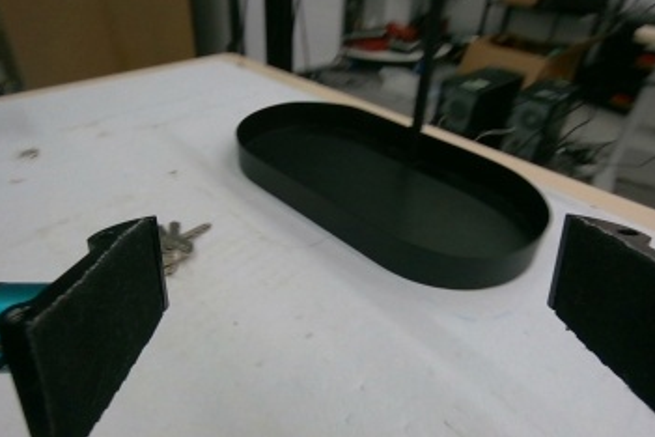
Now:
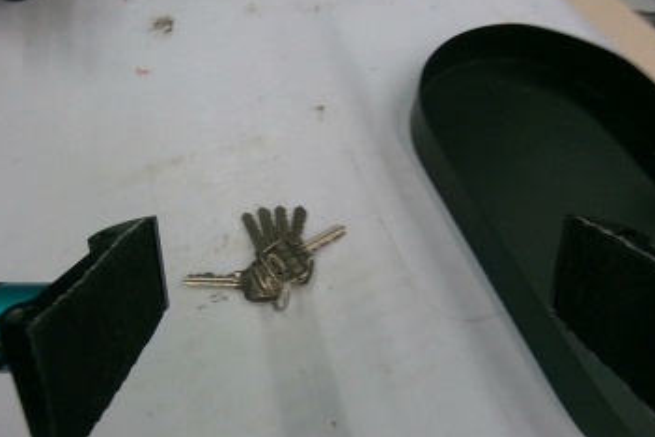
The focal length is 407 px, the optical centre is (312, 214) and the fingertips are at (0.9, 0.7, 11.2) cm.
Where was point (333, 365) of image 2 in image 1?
[224, 292]
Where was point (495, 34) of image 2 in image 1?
[274, 113]
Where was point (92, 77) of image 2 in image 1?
out of view
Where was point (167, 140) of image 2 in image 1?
[51, 213]
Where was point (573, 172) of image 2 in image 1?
[351, 166]
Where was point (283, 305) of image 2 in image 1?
[175, 274]
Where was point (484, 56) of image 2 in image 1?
[276, 127]
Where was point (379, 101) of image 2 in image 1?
[214, 160]
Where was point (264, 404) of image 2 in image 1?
[179, 329]
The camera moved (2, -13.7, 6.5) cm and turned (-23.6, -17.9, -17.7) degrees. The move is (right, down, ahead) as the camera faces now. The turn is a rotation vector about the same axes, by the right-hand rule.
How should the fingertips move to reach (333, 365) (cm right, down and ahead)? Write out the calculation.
In image 1: (224, 292)
Lens distortion: small
Without the rotation = (224, 292) rotated by (23.6, 17.9, 17.7) degrees = (359, 113)
Shift in y = 113 - 365 = -252 px
Pixels from centre = 113 - 214 = -101 px
Depth = (focal length * move down - pixels from centre * move ahead) / shift = (407 * (-13.7) - (-101) * 6.5) / (-252) = (-5575.9 - (-656.5)) / (-252) = -4919.4 / (-252) = 19.5 cm
Right of the camera = (x - centre x) * depth / focal length = (333 - 312) * 19.5 / 407 = 1.0 cm
Down from the camera = (y - centre y) * depth / focal length = (365 - 214) * 19.5 / 407 = 7.2 cm
From the fingertips = (right, down, depth) - fingertips = (1.0, 7.2, 19.5) - (0.9, 0.7, 11.2) = (0.1, 6.5, 8.3) cm
Between the fingers? no
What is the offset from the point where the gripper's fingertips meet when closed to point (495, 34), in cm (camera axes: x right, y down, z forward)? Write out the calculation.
In image 1: (274, 113)
Lens distortion: small
Without the rotation = (274, 113) rotated by (23.6, 17.9, 17.7) degrees = (482, -92)
Shift in y = -92 - 34 = -126 px
Pixels from centre = -92 - 214 = -306 px
Depth = (focal length * move down - pixels from centre * move ahead) / shift = (407 * (-13.7) - (-306) * 6.5) / (-126) = (-5575.9 - (-1989)) / (-126) = -3586.9 / (-126) = 28.5 cm
Right of the camera = (x - centre x) * depth / focal length = (495 - 312) * 28.5 / 407 = 12.8 cm
Down from the camera = (y - centre y) * depth / focal length = (34 - 214) * 28.5 / 407 = -12.6 cm
From the fingertips = (right, down, depth) - fingertips = (12.8, -12.6, 28.5) - (0.9, 0.7, 11.2) = (11.9, -13.3, 17.3) cm
Between the fingers? no
